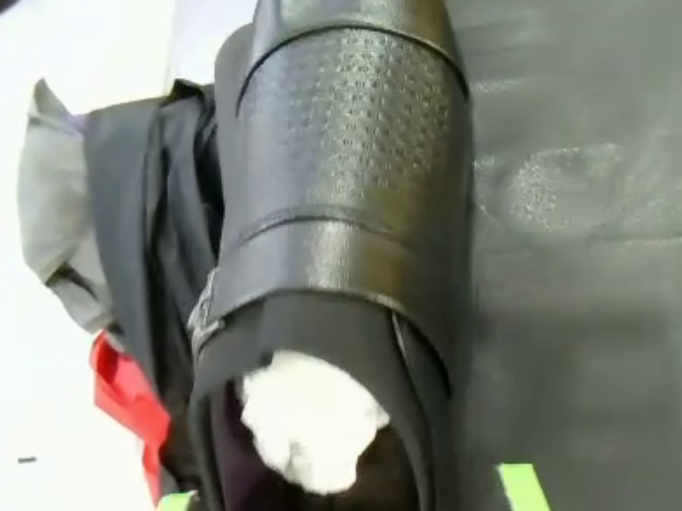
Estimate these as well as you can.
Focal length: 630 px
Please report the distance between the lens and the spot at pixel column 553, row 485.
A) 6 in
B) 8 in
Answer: B
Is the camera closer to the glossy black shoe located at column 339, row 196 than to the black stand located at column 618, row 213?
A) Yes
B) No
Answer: A
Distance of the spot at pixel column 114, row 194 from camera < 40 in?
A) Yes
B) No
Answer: A
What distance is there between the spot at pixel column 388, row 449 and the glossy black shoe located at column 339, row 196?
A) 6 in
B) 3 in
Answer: B
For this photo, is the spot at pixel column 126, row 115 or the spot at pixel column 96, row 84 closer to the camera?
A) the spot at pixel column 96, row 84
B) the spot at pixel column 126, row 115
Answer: B
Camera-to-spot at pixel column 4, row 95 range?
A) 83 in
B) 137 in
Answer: A
